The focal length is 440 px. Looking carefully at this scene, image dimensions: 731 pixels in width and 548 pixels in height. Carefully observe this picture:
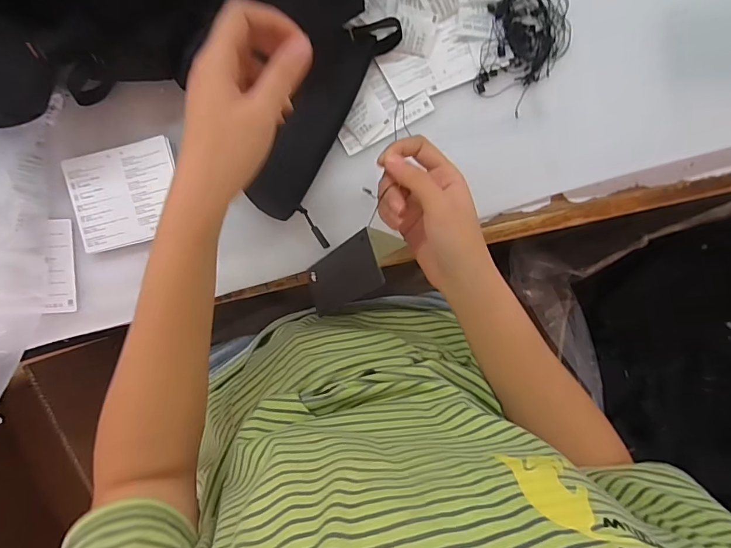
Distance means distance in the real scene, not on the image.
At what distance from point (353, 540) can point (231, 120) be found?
238 mm

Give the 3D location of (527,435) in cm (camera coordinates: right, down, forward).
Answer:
(11.0, 10.9, 30.2)

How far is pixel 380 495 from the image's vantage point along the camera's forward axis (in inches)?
9.74

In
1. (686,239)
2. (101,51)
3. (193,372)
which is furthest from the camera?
(686,239)

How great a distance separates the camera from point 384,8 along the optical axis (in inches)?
16.98

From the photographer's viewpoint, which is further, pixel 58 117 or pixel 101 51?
pixel 58 117

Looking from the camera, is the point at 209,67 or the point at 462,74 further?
the point at 462,74

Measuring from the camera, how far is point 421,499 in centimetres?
24.6

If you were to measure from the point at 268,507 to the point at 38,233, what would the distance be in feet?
1.124

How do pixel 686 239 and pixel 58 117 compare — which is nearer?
pixel 58 117

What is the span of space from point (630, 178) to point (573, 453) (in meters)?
0.292

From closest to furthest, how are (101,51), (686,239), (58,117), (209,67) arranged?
1. (209,67)
2. (101,51)
3. (58,117)
4. (686,239)

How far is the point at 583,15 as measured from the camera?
1.852 ft

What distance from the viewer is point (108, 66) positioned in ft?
1.234

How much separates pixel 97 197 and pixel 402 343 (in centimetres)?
31.5

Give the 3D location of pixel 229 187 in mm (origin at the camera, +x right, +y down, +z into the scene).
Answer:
(-86, -54, 271)

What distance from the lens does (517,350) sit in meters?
0.364

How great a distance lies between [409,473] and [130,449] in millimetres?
188

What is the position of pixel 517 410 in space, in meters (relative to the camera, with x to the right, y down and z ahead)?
(0.128, 0.115, 0.374)

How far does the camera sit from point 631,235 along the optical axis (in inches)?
26.59

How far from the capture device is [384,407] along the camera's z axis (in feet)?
1.141

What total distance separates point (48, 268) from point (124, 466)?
0.227 m

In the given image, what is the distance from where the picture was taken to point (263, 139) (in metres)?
0.269
